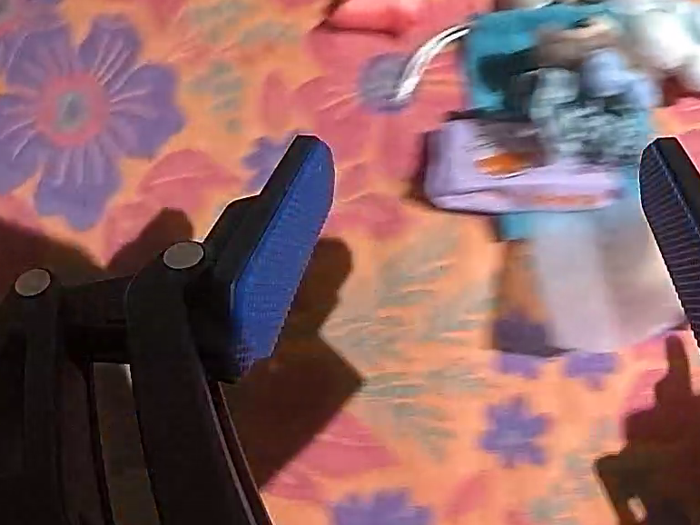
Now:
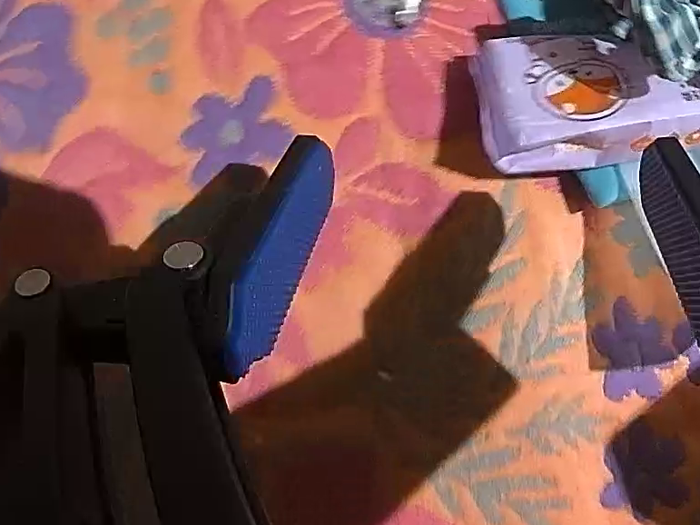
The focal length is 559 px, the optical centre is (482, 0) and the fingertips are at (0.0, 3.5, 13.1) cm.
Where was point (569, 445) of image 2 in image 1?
[462, 396]
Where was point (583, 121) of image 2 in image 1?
[497, 178]
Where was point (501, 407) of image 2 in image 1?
[419, 359]
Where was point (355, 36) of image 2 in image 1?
[363, 111]
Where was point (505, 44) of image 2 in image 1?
[456, 124]
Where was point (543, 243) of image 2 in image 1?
[466, 258]
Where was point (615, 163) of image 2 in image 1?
[521, 211]
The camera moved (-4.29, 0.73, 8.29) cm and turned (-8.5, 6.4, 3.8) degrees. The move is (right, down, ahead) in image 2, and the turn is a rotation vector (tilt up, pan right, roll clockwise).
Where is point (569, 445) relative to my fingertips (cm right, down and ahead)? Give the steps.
In image 1: (462, 396)
Lens distortion: too large to triangulate
Depth by eye ≈ 11.3 cm
Right of the camera ≈ 2.3 cm
Down from the camera ≈ 11.9 cm
Offset = (right, down, depth) - fingertips = (2.3, 11.9, 11.3) - (0.0, 3.5, 13.1) = (2.3, 8.4, -1.8) cm
Is that point where the fingertips would close? no
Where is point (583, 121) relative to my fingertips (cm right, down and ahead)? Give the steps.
In image 1: (497, 178)
Lens distortion: small
With the camera's turn undone = (497, 178) rotated by (8.5, -6.4, -3.8) degrees = (444, 91)
Shift in x = 444 - 583 = -139 px
Pixels from centre = 444 - 482 = -38 px
Depth = (focal length * move right - pixels from centre * move ahead) / shift = (559 * (-4.29) - (-38) * 8.29) / (-139) = (-2398.11 - (-315.02)) / (-139) = -2083.09 / (-139) = 15.0 cm
Right of the camera = (x - centre x) * depth / focal length = (583 - 482) * 15.0 / 559 = 2.7 cm
Down from the camera = (y - centre y) * depth / focal length = (121 - 0) * 15.0 / 559 = 3.2 cm
Offset = (right, down, depth) - fingertips = (2.7, 3.2, 15.0) - (0.0, 3.5, 13.1) = (2.7, -0.3, 1.9) cm
Is that point where the fingertips would close? no
